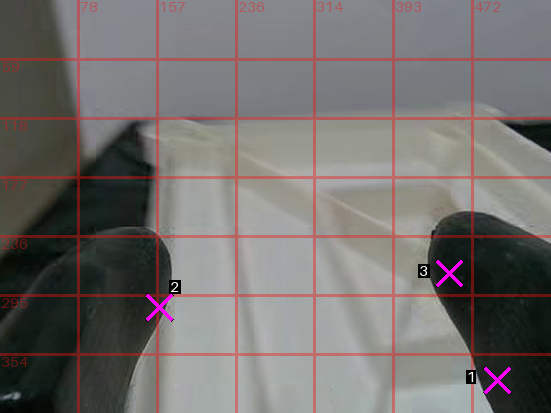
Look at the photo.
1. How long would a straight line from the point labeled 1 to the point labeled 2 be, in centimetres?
That's roughly 6.1 centimeters.
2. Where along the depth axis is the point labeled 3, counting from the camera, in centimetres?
About 9.6 centimeters from the camera.
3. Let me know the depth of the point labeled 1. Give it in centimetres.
7.9 centimeters, roughly.
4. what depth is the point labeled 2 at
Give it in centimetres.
Depth: 9.8 centimeters.
